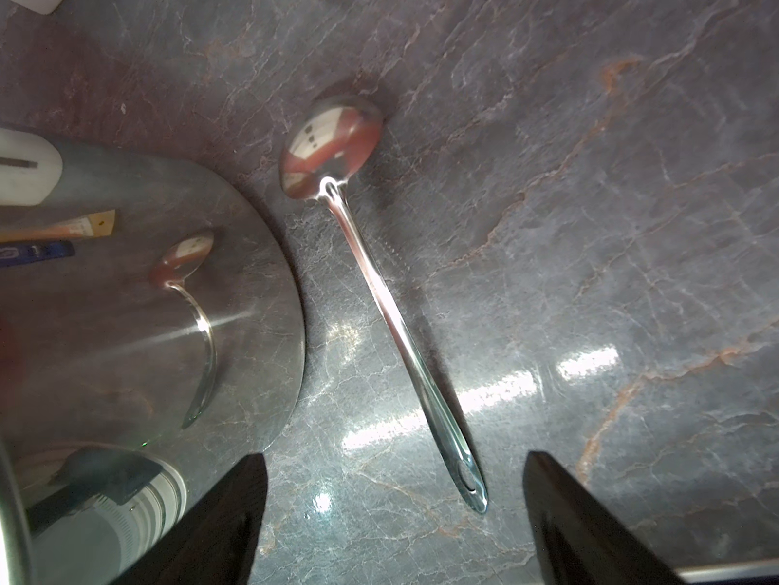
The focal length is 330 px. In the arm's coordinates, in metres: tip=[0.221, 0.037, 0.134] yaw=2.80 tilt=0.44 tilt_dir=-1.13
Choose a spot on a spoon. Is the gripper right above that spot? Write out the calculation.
Spoon: pixel (333, 143)
Where the gripper would land: (454, 339)
Gap right in the picture ≈ -0.066 m
Gap up in the picture ≈ 0.110 m
Picture right, in the arm's axes = (cos(yaw), sin(yaw)) = (cos(2.80), sin(2.80)) = (-0.942, 0.335)
Picture up, in the arm's axes = (-sin(yaw), cos(yaw)) = (-0.335, -0.942)
Move = gap right · picture right + gap up · picture up = -0.066 · (-0.942, 0.335) + 0.110 · (-0.335, -0.942) = (0.025, -0.126) m
New position = tip + move = (0.221, 0.037) + (0.025, -0.126) = (0.246, -0.089) m
Length of the move = √(0.025² + (-0.126)²) = 0.128 m
Lined up (within 0.02 m)? 0.128 ≥ 0.02, so no
